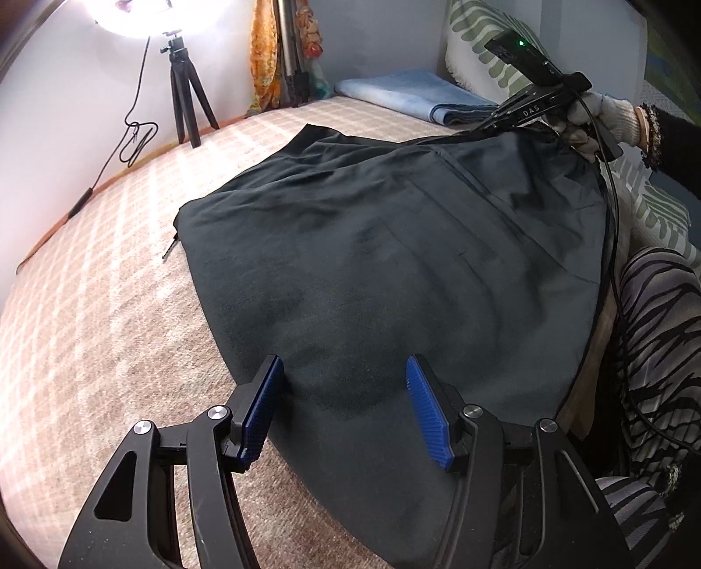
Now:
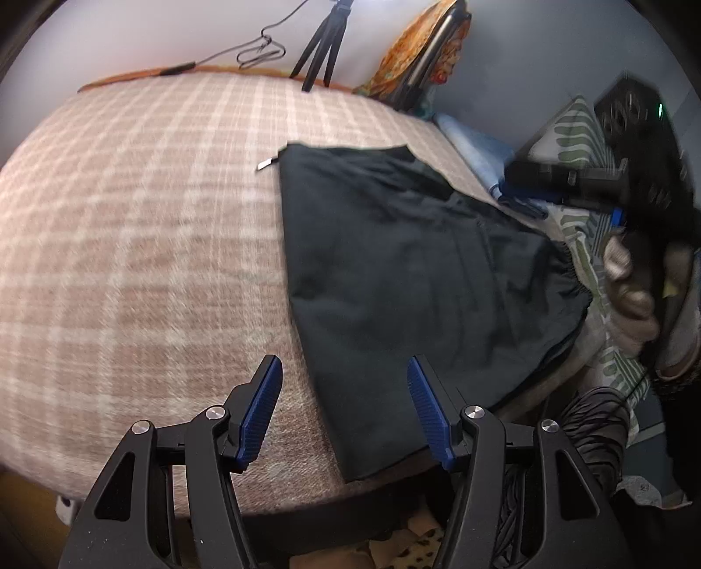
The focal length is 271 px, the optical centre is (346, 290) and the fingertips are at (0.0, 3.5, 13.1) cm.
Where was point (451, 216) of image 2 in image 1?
[402, 165]
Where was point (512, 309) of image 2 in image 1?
[532, 226]
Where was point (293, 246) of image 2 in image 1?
[216, 326]
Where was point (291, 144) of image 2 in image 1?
[181, 208]
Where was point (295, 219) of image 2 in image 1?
[208, 290]
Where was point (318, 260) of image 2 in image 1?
[254, 325]
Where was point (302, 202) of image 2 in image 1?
[210, 265]
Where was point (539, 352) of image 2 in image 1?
[593, 257]
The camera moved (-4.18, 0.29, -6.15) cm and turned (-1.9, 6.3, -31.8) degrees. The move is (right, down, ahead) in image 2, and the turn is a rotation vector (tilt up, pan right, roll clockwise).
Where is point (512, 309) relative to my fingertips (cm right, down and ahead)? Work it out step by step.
Match in image 1: (532, 226)
Lens distortion: too large to triangulate
Depth: about 25.2 cm
Right of the camera: about 17.9 cm
Down from the camera: about 2.0 cm
Offset = (right, down, depth) - fingertips = (17.9, 2.0, 25.2) - (0.0, 3.5, 13.1) = (17.9, -1.5, 12.1) cm
Between the fingers? no
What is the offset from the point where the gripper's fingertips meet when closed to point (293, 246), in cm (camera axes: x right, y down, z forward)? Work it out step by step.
Match in image 1: (216, 326)
Lens distortion: small
Corrected for the turn = (216, 326) rotated by (1.9, -6.3, 31.8) degrees = (182, 232)
Disparity in x = 182 - 293 = -111 px
Pixels from centre = 182 - 346 = -164 px
Depth = (focal length * move right - pixels from centre * move ahead) / disparity = (271 * (-4.18) - (-164) * (-6.15)) / (-111) = (-1132.78 - 1008.6) / (-111) = -2141.38 / (-111) = 19.3 cm
Right of the camera = (x - centre x) * depth / focal length = (293 - 346) * 19.3 / 271 = -3.8 cm
Down from the camera = (y - centre y) * depth / focal length = (246 - 290) * 19.3 / 271 = -3.1 cm
Offset = (right, down, depth) - fingertips = (-3.8, -3.1, 19.3) - (0.0, 3.5, 13.1) = (-3.8, -6.6, 6.2) cm
Between the fingers? no
